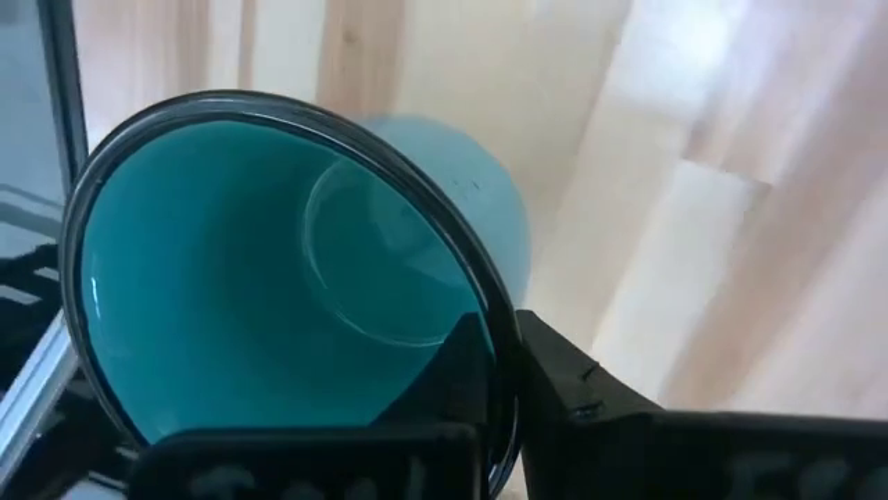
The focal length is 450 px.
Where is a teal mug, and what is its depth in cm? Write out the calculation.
Pixel: (292, 238)
Edge pixels: (62, 262), (526, 282)
Size in pixels = √((526 − 62)² + (282 − 262)²) = 464 px
Actual size ≈ 18.7 cm
Distance from the camera = focal length × actual size / size in pixels = 450 × 18.7 / 464 = 18.1 cm
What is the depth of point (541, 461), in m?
0.08
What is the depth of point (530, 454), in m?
0.08
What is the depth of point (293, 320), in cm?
17.1
